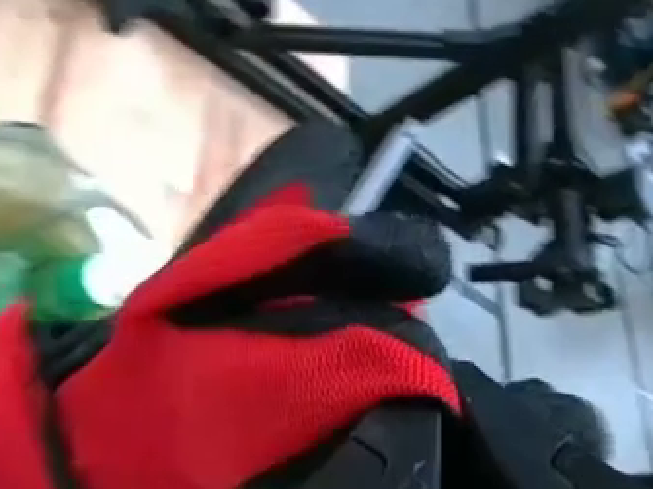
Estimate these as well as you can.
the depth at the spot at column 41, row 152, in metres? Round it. approx. 0.35 m
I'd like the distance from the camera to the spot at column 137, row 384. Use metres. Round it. approx. 0.12 m
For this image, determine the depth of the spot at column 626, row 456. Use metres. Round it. approx. 3.09 m
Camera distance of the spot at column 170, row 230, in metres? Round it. approx. 0.57 m
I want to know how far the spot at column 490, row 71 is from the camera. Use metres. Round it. approx. 0.66 m
